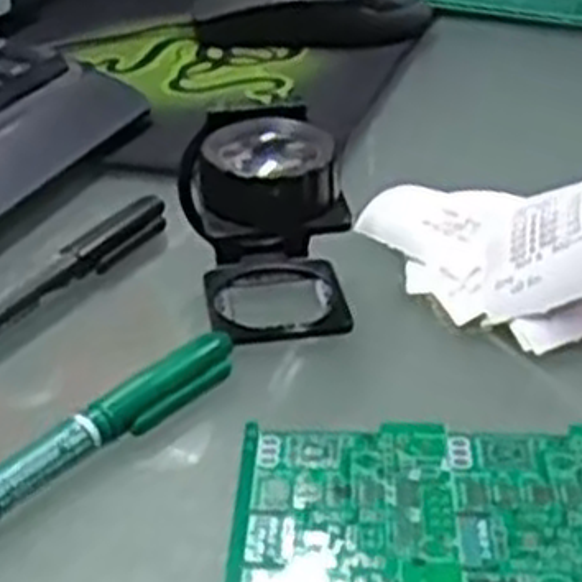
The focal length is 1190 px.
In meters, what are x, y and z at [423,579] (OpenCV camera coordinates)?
(0.028, 0.061, 0.255)

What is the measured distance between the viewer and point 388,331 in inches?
13.72

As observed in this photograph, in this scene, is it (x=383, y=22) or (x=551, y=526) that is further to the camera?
(x=383, y=22)

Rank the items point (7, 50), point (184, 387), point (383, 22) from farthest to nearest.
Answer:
point (383, 22) > point (7, 50) > point (184, 387)

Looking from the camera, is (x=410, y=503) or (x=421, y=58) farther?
(x=421, y=58)

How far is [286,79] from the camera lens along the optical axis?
529 mm

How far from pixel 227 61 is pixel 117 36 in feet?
0.210

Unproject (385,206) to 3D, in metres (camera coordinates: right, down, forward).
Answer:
(0.032, -0.028, 0.398)

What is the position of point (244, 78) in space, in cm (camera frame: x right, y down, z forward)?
(-2.1, -9.6, 53.3)

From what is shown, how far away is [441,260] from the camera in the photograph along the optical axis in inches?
14.58

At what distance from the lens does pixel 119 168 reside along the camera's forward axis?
0.453 meters

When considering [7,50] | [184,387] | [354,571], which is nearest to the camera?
[354,571]

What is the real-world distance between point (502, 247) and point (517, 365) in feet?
0.137

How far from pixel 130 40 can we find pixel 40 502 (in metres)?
0.343

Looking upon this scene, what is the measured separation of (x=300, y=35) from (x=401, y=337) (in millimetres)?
256

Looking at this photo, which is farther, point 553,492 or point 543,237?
point 543,237

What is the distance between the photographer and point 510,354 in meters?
0.334

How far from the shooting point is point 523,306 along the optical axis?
0.339 m

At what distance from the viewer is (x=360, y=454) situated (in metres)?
0.293

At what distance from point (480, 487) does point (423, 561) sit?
0.096ft

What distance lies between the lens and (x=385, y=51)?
566 millimetres

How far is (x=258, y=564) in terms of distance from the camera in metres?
0.261

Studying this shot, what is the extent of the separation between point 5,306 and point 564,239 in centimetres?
16.2
